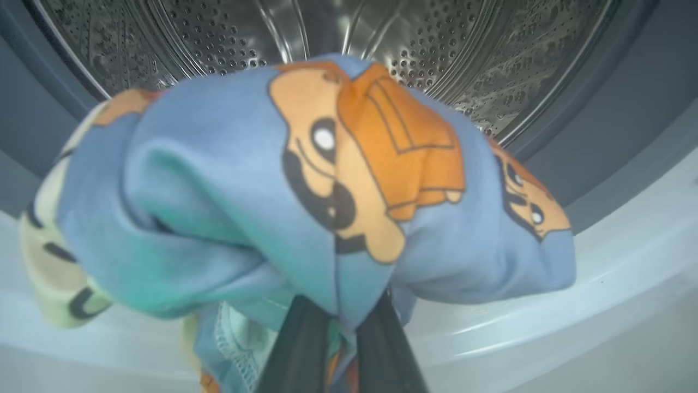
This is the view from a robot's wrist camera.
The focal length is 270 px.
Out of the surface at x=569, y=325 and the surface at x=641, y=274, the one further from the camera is the surface at x=569, y=325.
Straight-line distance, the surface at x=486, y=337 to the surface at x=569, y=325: 5.3 cm.
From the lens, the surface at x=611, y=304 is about 16.1 cm away.
